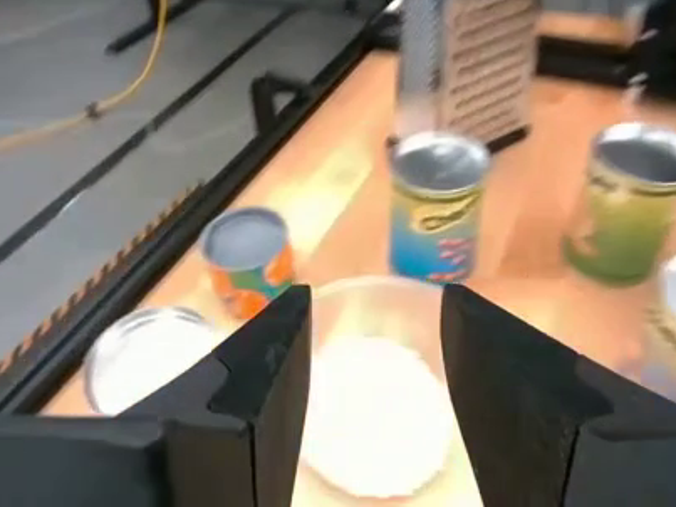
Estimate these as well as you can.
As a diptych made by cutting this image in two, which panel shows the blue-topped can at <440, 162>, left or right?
Right.
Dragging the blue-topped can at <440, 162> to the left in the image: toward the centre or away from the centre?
Toward the centre.
